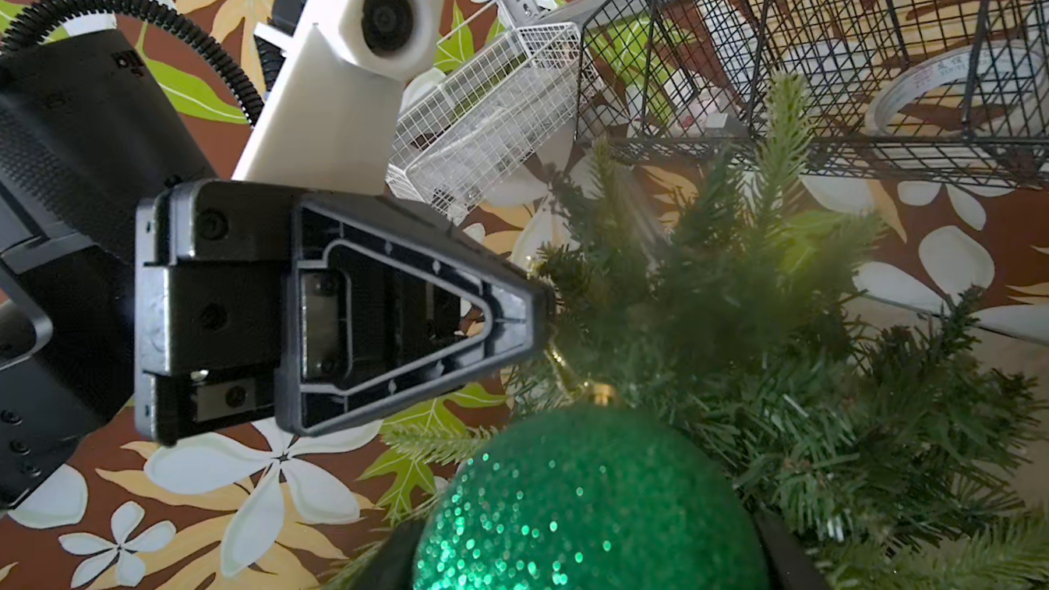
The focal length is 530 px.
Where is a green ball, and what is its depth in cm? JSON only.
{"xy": [591, 582], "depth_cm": 6.5}
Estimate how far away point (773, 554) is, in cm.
8.4
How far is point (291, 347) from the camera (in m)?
0.153
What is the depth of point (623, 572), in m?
0.066
